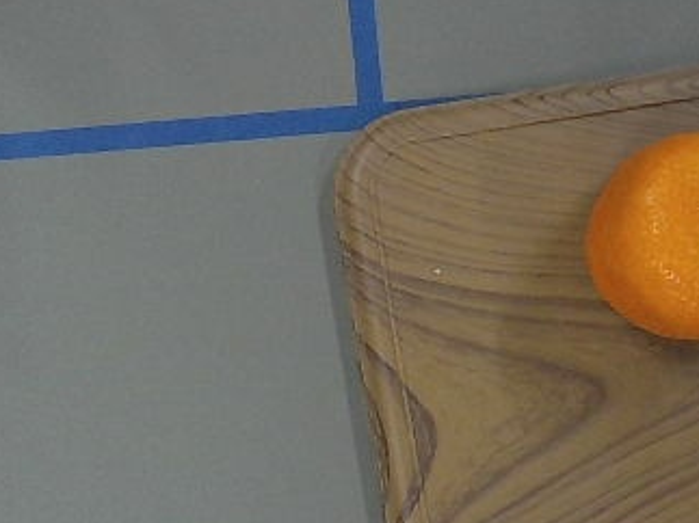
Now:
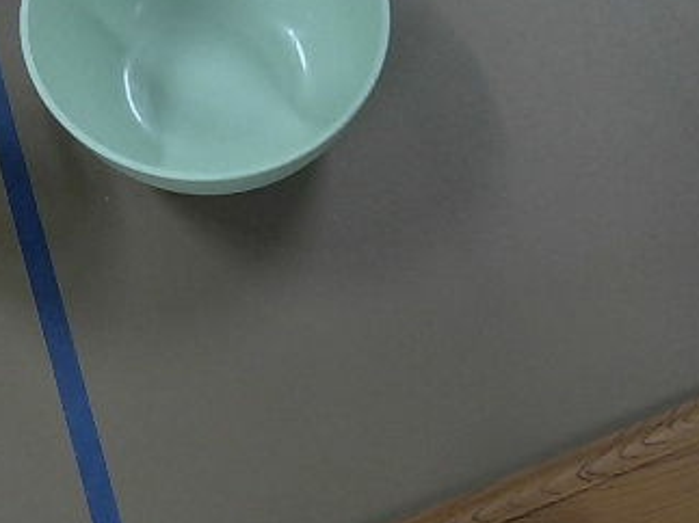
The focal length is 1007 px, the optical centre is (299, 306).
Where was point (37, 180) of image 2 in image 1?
out of view
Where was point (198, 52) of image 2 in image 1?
out of view
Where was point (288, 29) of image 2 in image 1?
out of view
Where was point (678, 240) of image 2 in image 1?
out of view
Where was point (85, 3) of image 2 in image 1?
out of view
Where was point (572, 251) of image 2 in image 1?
out of view
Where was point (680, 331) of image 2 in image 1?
out of view
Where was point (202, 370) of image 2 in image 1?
out of view
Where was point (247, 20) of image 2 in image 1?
out of view
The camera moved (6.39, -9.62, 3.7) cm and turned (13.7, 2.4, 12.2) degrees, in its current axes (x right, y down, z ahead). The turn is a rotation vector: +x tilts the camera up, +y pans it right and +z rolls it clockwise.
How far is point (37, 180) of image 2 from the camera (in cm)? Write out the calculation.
Same point in image 1: out of view, so can't triangulate
Estimated depth ≈ 40.5 cm
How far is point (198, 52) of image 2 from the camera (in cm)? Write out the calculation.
Same point in image 1: out of view, so can't triangulate
Estimated depth ≈ 40.8 cm
